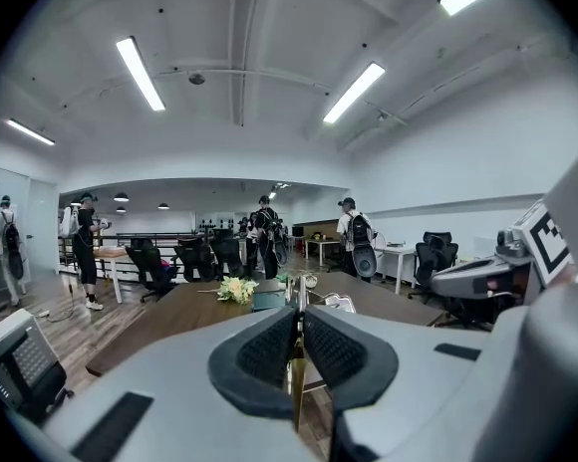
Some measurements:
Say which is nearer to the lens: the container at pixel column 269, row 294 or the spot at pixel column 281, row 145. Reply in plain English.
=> Of the two, the container at pixel column 269, row 294 and the spot at pixel column 281, row 145, the one nearest the camera is the container at pixel column 269, row 294.
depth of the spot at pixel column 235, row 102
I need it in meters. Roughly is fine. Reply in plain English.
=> Looking through the camera, the spot at pixel column 235, row 102 is about 2.1 m away.
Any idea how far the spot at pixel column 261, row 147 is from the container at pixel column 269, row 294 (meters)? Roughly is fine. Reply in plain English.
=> distance from the spot at pixel column 261, row 147 to the container at pixel column 269, row 294 is roughly 3.1 m
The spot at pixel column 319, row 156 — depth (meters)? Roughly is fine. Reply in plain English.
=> The depth at the spot at pixel column 319, row 156 is 3.2 m.
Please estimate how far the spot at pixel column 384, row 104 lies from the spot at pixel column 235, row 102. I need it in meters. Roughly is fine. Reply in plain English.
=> distance from the spot at pixel column 384, row 104 to the spot at pixel column 235, row 102 is roughly 2.5 m
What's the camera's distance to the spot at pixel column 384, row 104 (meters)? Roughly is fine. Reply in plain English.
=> The picture puts the spot at pixel column 384, row 104 at a depth of 1.7 m.
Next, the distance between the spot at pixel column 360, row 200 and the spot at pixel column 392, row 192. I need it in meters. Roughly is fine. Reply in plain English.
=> The estimated distance from the spot at pixel column 392, row 192 to the spot at pixel column 360, row 200 is 0.9 m.
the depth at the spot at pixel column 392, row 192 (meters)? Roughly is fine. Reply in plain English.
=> Along the camera's viewing axis, the spot at pixel column 392, row 192 is 2.4 m out.
